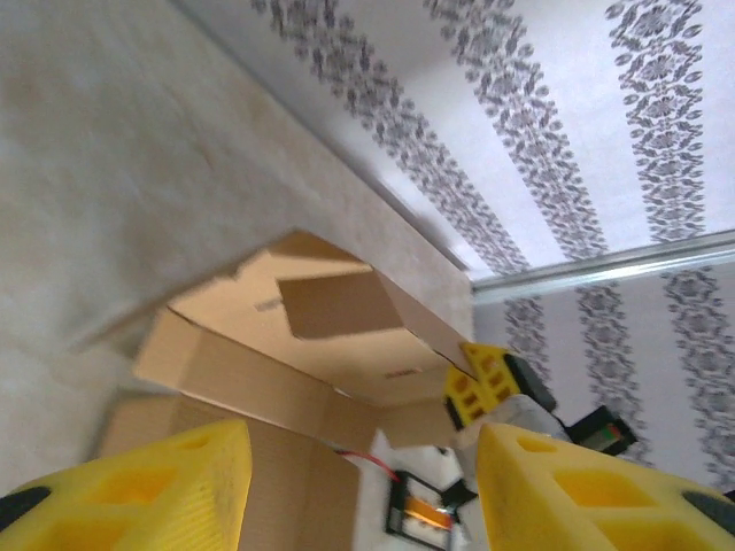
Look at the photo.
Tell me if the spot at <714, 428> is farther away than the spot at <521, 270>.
nope

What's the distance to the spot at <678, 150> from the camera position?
55.2 cm

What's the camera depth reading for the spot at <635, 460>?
68.0 cm

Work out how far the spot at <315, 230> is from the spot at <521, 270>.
52.1 cm

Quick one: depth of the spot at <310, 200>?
48.8 cm

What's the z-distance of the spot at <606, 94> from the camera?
48.4 cm

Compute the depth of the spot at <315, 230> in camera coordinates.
48.5 cm

